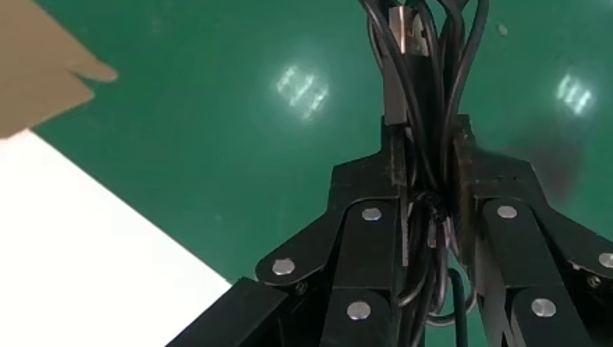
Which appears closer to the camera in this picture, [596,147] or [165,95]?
[165,95]

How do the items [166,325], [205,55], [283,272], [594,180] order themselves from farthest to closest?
[594,180]
[205,55]
[166,325]
[283,272]

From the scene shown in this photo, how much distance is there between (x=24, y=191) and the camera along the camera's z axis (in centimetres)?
49.0

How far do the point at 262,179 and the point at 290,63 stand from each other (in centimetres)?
14.5

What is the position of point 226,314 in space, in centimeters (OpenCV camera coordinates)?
(-1.2, 2.1, 9.5)

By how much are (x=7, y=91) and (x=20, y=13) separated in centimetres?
8.1

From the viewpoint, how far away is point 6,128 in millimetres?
513

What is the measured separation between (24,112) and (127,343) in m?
0.206

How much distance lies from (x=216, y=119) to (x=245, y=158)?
47 millimetres

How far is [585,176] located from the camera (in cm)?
80.9

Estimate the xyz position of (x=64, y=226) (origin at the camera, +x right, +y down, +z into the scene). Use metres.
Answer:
(-0.181, 0.039, 0.492)

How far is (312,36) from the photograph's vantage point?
0.693m

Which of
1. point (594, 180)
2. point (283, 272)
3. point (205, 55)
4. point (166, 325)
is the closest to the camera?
point (283, 272)

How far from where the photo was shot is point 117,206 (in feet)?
1.691

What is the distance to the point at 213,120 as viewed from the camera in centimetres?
59.9

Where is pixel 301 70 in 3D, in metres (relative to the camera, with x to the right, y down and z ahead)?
(-0.004, -0.114, 0.668)

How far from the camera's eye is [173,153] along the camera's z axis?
0.568 m

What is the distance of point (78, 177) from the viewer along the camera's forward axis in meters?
0.513

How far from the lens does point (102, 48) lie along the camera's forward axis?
0.580m

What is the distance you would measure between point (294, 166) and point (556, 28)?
55.7 cm

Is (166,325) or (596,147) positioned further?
(596,147)

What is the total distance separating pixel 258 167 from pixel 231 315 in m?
0.507

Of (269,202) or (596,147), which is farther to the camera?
(596,147)
